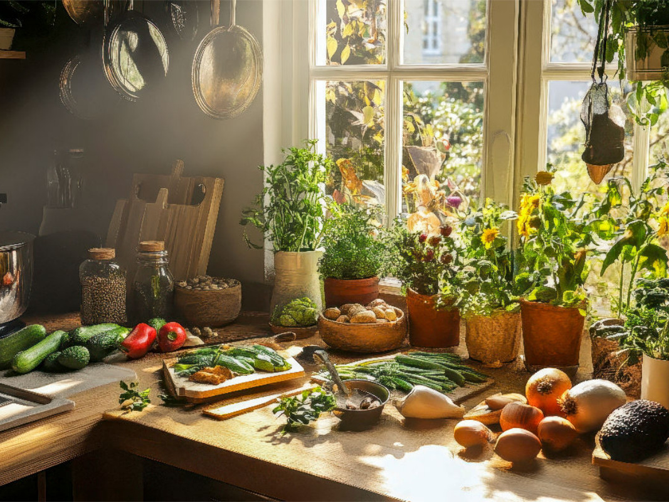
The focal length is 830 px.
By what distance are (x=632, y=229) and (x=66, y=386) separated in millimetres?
1235

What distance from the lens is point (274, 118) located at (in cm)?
249

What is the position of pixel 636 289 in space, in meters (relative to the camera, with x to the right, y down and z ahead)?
(0.59, 0.07, 1.61)

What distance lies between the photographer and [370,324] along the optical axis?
200 centimetres

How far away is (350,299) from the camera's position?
2174 mm

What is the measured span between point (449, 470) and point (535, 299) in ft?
1.94

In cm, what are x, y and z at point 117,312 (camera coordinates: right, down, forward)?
(-59, 17, 226)

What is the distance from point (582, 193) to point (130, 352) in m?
1.13

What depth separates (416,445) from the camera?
1.50 meters

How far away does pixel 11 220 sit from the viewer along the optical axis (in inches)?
114

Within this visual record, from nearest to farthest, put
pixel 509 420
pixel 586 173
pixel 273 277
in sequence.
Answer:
pixel 509 420 < pixel 586 173 < pixel 273 277

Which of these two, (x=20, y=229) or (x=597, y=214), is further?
(x=20, y=229)

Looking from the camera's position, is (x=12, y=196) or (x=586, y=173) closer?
(x=586, y=173)

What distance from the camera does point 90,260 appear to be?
2.25 metres

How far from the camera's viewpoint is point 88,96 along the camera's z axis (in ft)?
9.11

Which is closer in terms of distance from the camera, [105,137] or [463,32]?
[463,32]

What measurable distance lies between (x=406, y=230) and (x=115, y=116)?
3.94 ft

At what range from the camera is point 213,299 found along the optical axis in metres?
2.27

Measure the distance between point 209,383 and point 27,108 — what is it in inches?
63.1

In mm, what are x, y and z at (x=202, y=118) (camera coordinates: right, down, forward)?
(-411, -412, 2571)

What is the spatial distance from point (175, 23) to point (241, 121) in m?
0.37

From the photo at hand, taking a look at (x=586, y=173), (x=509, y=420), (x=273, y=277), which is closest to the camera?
(x=509, y=420)

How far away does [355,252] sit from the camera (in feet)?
7.13
